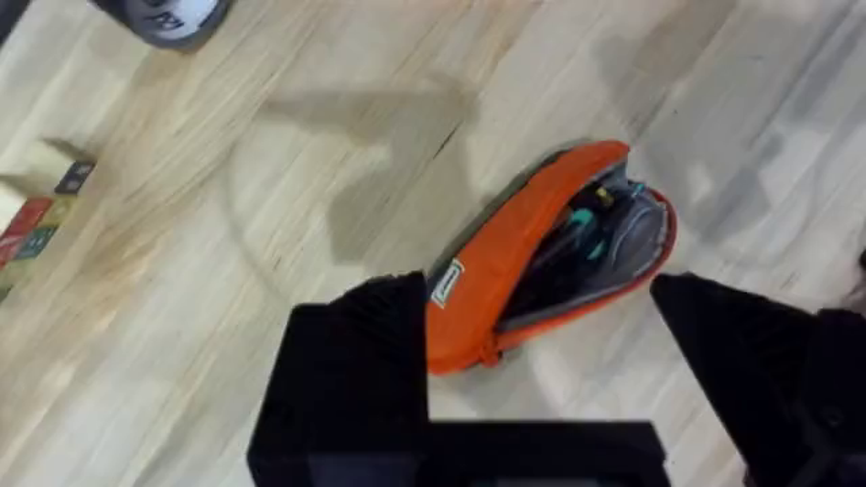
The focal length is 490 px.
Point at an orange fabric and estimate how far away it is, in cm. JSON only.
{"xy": [494, 256], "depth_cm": 34.7}
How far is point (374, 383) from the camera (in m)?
0.113
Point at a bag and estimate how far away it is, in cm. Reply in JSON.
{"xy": [573, 242], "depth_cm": 39.6}
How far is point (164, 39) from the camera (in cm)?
33.9
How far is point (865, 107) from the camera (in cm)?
44.6
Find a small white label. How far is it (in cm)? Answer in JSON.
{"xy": [449, 279], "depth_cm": 38.4}
